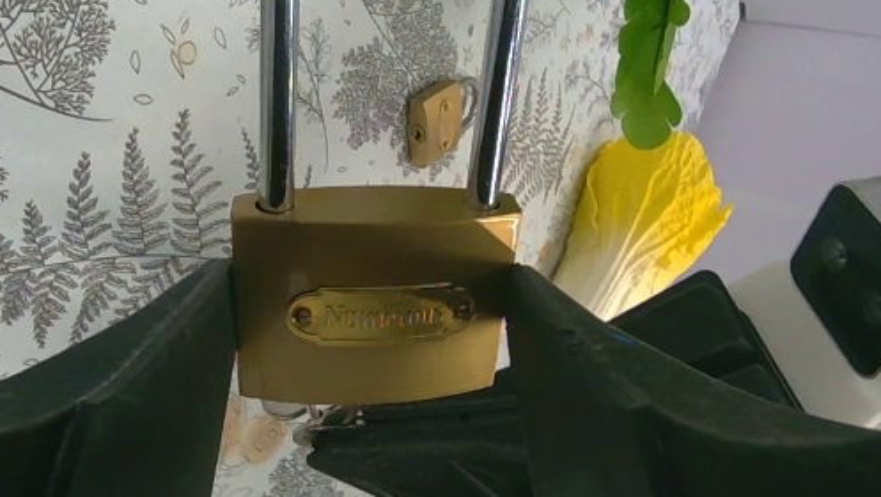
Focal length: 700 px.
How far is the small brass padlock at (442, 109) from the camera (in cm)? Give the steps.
Actual span ~ 3.9 cm
Edge pixels: (442, 78), (442, 157)
Span in the image = 157 - 78 = 79 px
Distance = focal length * actual span / span in the image = 700 * 3.9 / 79 = 34.6 cm
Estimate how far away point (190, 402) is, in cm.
10.7
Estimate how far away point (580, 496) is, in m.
0.091
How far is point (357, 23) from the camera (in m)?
0.289
